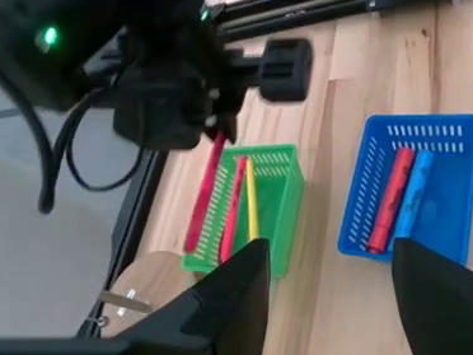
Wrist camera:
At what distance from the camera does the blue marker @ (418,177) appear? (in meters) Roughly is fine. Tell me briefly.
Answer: Looks like 0.43 metres.
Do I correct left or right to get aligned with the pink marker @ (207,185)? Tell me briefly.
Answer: It's left for the pink marker @ (207,185).
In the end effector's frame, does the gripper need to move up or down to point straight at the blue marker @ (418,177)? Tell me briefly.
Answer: Move the gripper down.
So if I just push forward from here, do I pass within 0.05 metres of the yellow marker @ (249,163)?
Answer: no
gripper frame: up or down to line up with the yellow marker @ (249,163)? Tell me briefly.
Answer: Shift down.
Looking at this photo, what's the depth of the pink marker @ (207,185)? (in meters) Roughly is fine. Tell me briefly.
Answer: About 0.50 metres from the camera.
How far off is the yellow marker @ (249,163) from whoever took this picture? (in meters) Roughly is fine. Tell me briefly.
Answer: Roughly 0.50 metres.
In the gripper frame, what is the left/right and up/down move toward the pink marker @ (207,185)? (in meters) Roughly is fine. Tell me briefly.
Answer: Go 0.12 metres left and 0.11 metres down.
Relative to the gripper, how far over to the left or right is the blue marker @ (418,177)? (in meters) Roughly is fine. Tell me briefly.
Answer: Something like 0.12 metres right.
